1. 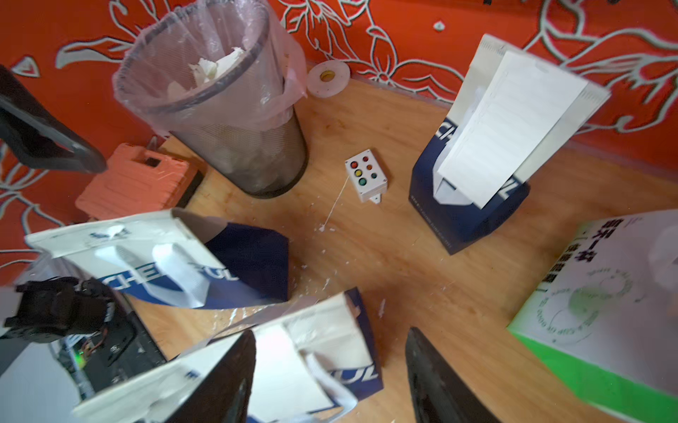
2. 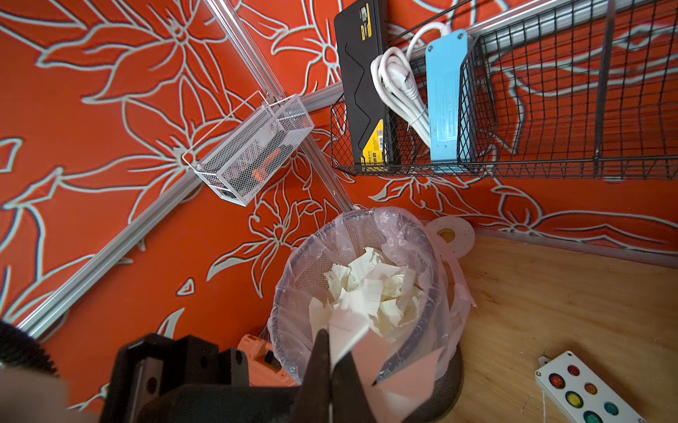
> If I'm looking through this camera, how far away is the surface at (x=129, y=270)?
approx. 48.8 centimetres
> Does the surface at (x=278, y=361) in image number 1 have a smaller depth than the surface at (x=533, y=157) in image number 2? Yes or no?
yes
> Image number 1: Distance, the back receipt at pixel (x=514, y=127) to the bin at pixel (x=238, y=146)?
approx. 36.2 centimetres
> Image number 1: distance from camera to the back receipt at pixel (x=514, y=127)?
approx. 24.1 centimetres
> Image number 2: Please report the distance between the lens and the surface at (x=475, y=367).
approx. 39.7 centimetres
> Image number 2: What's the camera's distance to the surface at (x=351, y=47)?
approx. 37.6 centimetres
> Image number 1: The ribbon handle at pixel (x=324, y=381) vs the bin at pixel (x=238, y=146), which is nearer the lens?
the ribbon handle
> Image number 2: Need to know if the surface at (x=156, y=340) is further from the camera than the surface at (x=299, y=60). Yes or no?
no
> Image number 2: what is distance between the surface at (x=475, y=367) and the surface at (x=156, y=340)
approx. 47.3 centimetres
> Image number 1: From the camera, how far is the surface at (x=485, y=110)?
approx. 25.9 centimetres
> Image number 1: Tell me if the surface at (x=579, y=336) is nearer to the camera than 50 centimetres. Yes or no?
yes
